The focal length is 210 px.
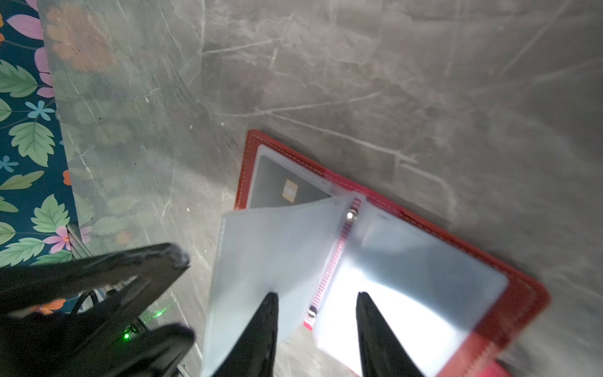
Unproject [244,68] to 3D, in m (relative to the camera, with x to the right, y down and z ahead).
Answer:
(-0.042, -0.068, 0.133)

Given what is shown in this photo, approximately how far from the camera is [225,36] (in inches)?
5.36

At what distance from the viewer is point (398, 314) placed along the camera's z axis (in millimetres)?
112

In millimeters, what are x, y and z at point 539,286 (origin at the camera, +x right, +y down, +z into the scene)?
(89, 37, 82)

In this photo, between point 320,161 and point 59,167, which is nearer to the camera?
point 320,161

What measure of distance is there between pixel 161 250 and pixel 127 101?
0.705 ft

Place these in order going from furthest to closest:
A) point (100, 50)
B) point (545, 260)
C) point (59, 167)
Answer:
1. point (59, 167)
2. point (100, 50)
3. point (545, 260)

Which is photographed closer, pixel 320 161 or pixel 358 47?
pixel 358 47

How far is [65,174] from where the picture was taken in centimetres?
43.0

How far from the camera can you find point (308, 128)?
119 mm

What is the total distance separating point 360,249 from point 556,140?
86mm

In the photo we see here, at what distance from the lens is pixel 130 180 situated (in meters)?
0.250

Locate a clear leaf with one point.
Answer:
(277, 247)

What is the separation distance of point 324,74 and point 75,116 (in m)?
0.404

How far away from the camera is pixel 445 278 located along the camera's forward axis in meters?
0.097

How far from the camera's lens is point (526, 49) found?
0.236 ft

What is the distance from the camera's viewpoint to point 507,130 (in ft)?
0.257

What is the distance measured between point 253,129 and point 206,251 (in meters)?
0.123
